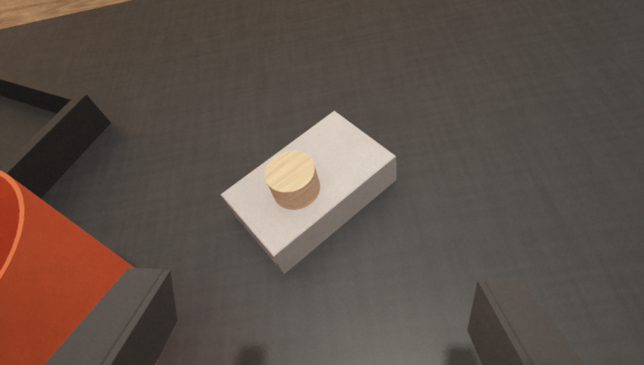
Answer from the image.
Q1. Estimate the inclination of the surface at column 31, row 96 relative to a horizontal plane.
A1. ~90°

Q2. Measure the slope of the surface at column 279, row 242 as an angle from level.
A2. ~0°

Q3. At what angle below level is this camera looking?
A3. ~54°

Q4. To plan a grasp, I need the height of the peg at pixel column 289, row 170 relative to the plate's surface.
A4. ~1.6 centimetres

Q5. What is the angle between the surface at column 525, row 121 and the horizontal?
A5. ~0°

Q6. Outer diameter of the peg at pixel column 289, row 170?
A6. ~2.4 centimetres

